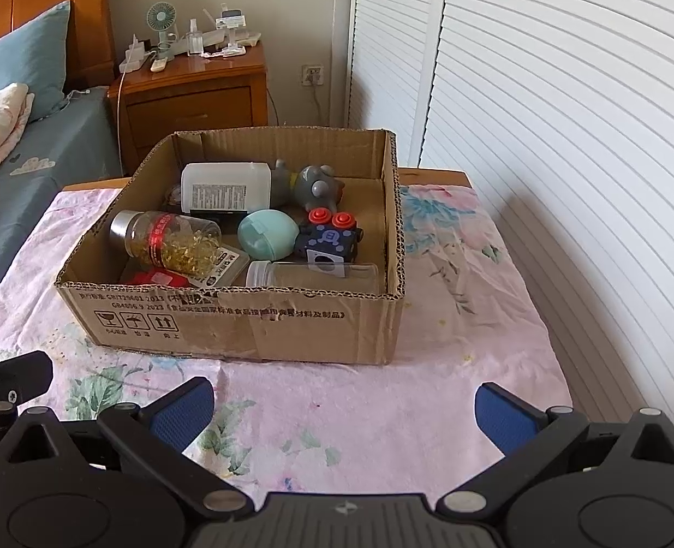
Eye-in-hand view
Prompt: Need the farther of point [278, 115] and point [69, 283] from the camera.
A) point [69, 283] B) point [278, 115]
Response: B

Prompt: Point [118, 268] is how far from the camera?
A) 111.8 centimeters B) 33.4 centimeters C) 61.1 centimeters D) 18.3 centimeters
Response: B

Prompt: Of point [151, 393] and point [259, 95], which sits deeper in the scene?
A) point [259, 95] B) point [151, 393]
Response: A

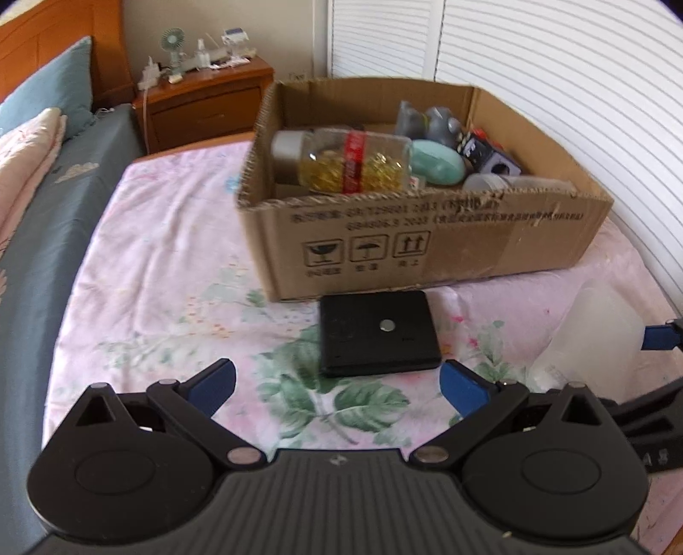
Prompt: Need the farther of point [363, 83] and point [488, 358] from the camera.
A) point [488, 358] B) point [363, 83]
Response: B

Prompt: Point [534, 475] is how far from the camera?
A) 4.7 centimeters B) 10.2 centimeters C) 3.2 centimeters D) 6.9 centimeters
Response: A

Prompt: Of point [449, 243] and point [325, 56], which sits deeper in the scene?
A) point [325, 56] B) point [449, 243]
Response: A

